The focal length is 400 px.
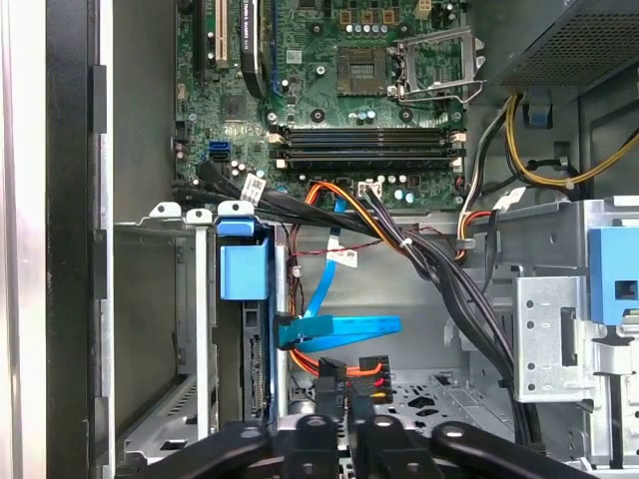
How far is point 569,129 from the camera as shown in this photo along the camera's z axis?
1.144ft

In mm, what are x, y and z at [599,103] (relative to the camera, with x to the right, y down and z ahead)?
(237, -118, 329)

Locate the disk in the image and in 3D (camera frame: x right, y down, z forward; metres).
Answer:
(245, 274), at (-0.035, 0.015, 0.192)

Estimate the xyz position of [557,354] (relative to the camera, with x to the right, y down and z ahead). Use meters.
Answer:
(0.116, 0.054, 0.190)

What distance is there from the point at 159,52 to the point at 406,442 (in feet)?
1.026

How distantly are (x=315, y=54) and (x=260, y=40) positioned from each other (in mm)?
82

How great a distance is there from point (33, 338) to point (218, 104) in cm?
26.3

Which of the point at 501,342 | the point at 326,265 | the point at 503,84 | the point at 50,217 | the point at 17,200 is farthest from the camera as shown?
the point at 17,200

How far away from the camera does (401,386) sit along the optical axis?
1.102 ft

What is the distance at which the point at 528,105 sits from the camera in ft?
1.139

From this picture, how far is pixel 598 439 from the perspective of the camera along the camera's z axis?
194mm

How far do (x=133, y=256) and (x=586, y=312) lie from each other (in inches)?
10.28

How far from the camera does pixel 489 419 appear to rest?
262mm

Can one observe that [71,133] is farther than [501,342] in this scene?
No

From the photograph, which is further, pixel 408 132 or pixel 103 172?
pixel 408 132

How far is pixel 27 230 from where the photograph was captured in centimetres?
34.8

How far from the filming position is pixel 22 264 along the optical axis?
0.347 m

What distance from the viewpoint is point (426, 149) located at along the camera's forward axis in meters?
0.331
